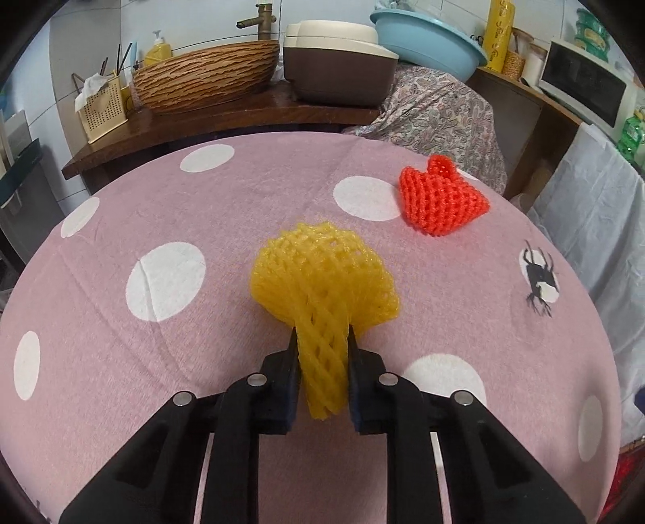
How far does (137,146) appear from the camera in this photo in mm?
363

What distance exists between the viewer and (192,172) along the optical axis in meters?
0.23

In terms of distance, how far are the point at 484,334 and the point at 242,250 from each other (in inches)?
7.37

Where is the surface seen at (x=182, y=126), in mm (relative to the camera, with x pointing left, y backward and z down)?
(280, -369, -285)

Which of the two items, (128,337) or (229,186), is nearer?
(128,337)

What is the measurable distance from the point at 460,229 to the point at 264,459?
24.0 cm

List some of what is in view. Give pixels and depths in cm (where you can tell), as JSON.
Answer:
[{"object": "pink dotted tablecloth", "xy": [121, 363], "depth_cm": 11.1}, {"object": "yellow foam mesh sleeve", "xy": [323, 278]}]

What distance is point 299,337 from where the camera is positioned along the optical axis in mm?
103

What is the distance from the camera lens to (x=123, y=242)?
6.63 inches

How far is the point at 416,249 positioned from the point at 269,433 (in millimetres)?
168

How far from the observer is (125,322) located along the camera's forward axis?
0.13 m

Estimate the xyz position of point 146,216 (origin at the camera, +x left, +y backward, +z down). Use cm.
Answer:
(17.0, -18.8, -5.2)

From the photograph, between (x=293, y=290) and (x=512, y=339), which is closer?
(x=293, y=290)

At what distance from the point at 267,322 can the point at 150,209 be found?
0.565 feet

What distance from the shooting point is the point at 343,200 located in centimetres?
21.6

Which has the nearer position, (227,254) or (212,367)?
(212,367)

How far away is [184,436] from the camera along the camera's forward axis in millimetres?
50

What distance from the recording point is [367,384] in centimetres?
8.0
